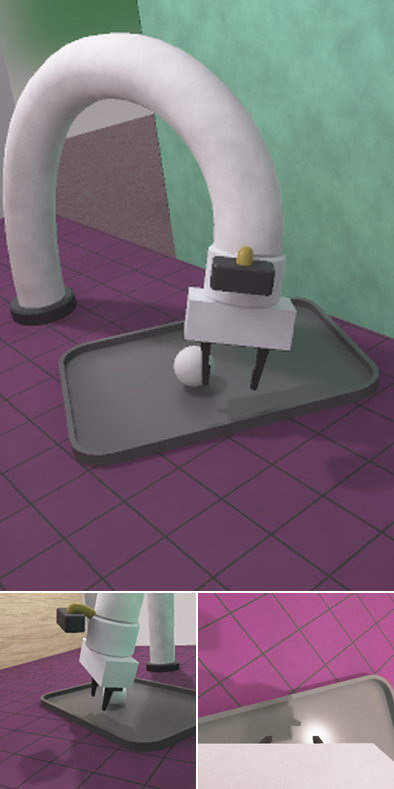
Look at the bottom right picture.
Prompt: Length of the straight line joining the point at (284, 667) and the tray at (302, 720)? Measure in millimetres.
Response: 72

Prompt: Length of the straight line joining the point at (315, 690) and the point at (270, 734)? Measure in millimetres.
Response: 75

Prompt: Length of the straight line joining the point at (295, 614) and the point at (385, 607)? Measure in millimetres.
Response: 163

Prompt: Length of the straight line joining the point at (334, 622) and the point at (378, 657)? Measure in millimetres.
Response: 91

